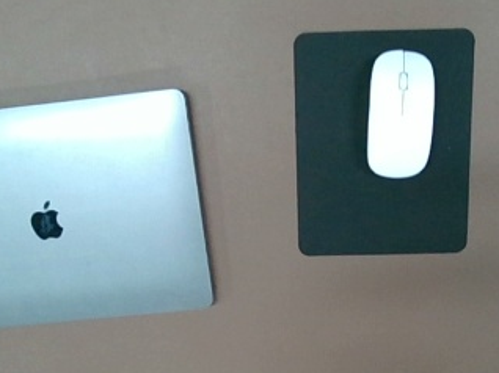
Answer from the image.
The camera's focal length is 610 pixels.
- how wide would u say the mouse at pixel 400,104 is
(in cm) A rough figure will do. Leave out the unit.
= 6
